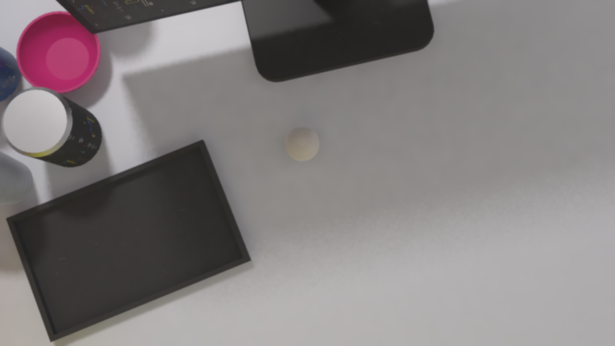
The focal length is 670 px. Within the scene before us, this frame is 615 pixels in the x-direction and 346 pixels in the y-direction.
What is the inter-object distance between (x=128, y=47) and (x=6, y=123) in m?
0.184

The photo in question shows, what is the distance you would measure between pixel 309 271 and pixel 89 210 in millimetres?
270

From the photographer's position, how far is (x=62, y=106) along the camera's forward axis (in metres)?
0.697

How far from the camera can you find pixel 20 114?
696 millimetres

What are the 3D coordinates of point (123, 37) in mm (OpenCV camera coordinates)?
(-223, -165, 816)

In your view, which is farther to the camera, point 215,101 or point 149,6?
point 215,101

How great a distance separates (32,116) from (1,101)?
0.137 meters

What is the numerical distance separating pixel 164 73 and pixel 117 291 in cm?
26.5

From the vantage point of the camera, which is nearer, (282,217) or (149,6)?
(149,6)

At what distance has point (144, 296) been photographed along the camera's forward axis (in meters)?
0.783

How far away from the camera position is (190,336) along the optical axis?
781 mm

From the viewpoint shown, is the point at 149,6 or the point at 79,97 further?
the point at 79,97

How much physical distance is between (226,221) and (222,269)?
0.186ft

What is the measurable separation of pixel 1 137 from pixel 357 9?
0.454m

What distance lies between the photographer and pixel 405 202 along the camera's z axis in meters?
0.795

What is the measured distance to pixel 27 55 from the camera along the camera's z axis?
0.795m

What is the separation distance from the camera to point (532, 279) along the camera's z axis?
2.577 ft

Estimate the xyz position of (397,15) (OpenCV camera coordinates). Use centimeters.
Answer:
(10.9, -18.9, 80.7)

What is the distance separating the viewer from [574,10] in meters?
0.817

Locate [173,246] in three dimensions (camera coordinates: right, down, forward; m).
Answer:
(-0.158, 0.087, 0.788)

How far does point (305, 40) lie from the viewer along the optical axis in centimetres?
80.5
